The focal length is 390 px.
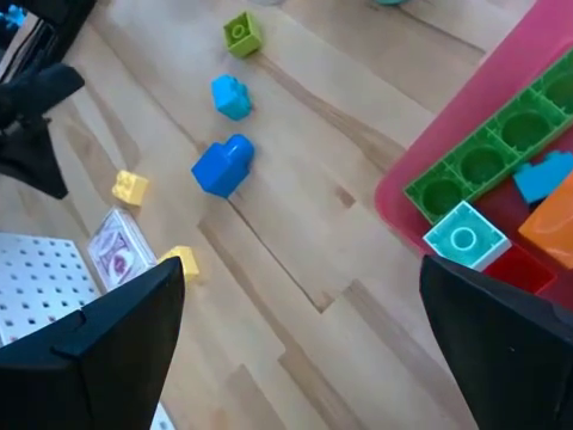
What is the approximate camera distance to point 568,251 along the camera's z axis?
19.9 cm

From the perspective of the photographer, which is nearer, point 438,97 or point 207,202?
point 438,97

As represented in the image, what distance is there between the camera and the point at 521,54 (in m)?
0.275

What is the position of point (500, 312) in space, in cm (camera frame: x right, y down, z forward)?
(4.1, 1.9, 7.6)

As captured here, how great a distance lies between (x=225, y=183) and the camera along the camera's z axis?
364 millimetres

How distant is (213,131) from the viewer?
0.408 meters

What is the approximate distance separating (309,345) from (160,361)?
0.814ft

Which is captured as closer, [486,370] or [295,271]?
[486,370]

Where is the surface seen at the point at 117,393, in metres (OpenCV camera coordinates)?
(-0.030, 0.032, 0.068)

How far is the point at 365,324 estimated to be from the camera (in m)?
0.300

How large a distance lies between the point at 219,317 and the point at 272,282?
0.224 feet

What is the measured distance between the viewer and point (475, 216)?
0.221m

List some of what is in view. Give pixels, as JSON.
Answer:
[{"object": "pink tray", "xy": [455, 131]}]

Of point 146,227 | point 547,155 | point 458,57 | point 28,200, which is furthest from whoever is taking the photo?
point 28,200

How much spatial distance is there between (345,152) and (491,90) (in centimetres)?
11.5

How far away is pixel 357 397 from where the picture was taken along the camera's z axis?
0.965 ft

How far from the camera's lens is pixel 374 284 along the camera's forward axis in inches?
11.88

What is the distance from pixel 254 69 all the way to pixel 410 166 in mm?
198
